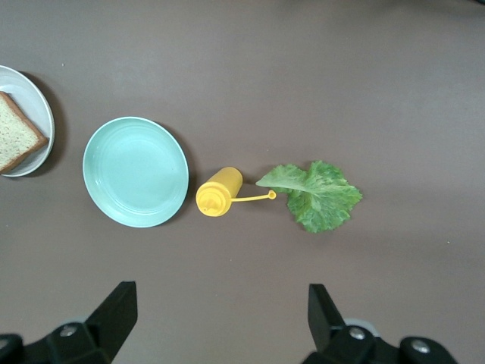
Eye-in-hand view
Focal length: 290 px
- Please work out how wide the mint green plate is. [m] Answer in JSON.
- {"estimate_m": 0.200}
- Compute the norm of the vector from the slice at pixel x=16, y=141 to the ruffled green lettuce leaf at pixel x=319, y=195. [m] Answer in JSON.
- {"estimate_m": 0.551}
